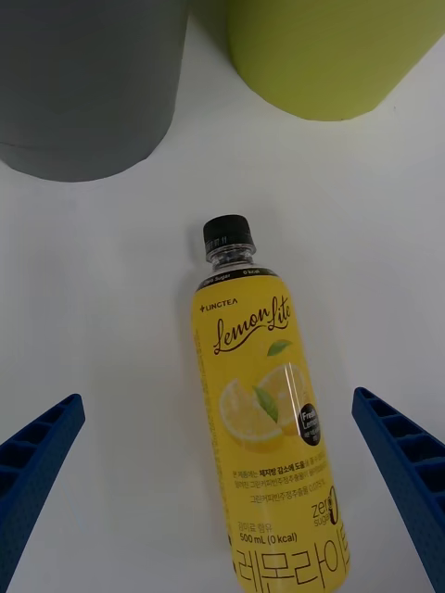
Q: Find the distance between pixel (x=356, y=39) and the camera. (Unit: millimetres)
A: 225 mm
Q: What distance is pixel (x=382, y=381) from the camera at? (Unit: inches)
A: 10.1 in
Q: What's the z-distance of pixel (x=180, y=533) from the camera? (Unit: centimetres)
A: 22.2 cm
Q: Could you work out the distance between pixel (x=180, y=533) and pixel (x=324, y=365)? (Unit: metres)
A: 0.141 m
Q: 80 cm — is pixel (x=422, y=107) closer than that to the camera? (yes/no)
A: yes
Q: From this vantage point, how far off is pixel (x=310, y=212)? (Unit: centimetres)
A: 28.5 cm
